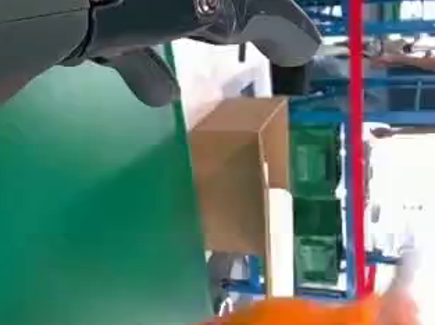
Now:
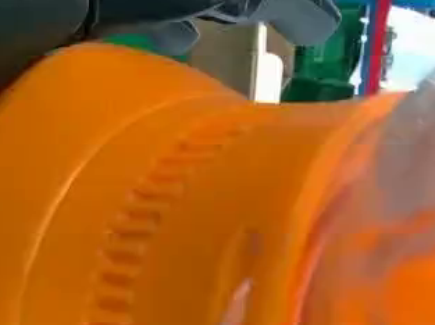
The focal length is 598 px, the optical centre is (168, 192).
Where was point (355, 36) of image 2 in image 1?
[334, 152]
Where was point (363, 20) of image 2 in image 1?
[339, 137]
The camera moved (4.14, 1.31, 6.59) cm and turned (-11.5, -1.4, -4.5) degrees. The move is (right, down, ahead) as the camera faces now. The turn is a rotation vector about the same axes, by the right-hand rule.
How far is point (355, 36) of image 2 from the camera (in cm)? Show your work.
Match in image 1: (334, 152)
Lens distortion: small
Corrected for the turn = (334, 152) rotated by (11.5, 1.4, 4.5) degrees = (363, 42)
Parallax in x = 363 - 355 = 8 px, too small to triangulate
Depth ≈ 246.7 cm
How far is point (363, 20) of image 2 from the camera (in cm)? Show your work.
Match in image 1: (339, 137)
Lens distortion: small
Corrected for the turn = (339, 137) rotated by (11.5, 1.4, 4.5) degrees = (371, 26)
Parallax in x = 371 - 363 = 8 px, too small to triangulate
Depth ≈ 239.9 cm
